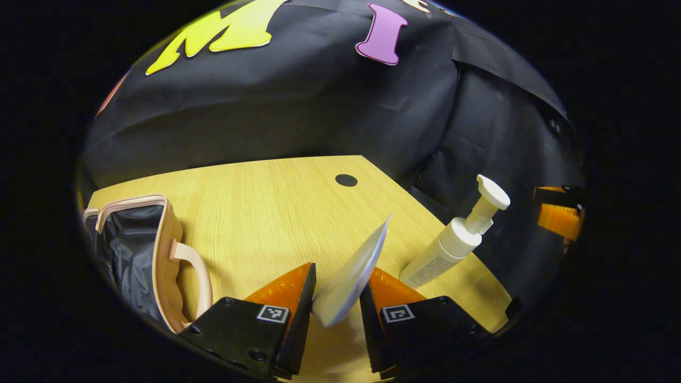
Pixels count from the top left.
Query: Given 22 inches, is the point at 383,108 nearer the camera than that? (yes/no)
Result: Yes
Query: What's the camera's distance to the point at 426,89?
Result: 16.2 inches
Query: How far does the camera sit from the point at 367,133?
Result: 18.6 inches
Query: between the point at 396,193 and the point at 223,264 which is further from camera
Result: The point at 396,193
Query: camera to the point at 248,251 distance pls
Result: 7.4 inches
